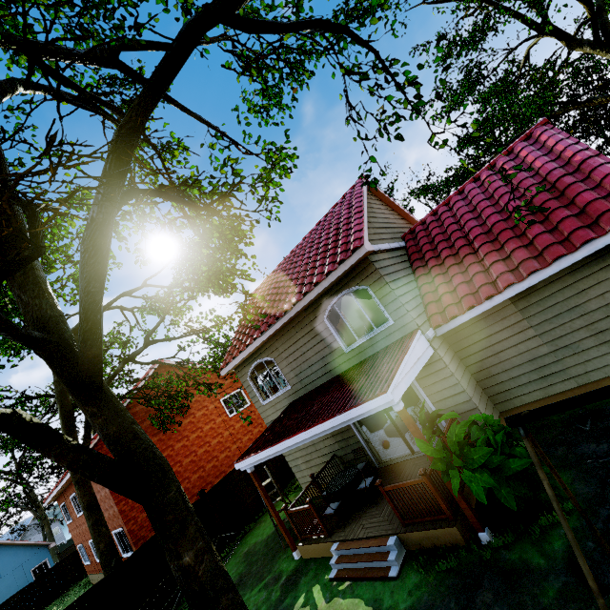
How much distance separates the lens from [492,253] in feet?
27.2

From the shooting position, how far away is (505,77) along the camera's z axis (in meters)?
17.0

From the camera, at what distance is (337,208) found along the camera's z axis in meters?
12.4

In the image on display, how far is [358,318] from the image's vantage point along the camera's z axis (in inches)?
504

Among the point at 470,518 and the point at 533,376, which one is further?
the point at 533,376

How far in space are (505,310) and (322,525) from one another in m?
7.49

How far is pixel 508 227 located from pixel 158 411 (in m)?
18.8

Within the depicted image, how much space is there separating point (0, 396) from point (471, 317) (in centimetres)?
1905

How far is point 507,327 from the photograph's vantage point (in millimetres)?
8148

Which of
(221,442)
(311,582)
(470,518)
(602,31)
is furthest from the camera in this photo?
(221,442)

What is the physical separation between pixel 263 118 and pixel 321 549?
14443 mm

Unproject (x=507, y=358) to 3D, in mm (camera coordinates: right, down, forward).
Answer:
(5510, 1465, 8297)

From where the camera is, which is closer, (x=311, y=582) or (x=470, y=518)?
(x=470, y=518)

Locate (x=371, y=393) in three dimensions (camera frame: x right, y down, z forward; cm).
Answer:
(137, 183, 632)

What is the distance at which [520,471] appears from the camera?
5.34 m

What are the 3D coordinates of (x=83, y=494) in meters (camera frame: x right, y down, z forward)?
(-8.99, 7.68, 12.38)

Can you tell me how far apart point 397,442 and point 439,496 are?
5230 millimetres

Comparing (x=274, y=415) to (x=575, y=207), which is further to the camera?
(x=274, y=415)

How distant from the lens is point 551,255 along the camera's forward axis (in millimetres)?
6941

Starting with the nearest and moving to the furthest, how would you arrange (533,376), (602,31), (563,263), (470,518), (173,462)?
1. (470,518)
2. (563,263)
3. (533,376)
4. (602,31)
5. (173,462)

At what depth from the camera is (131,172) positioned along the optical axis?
7344 mm

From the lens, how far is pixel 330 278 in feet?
30.0

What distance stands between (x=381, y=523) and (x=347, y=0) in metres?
13.6
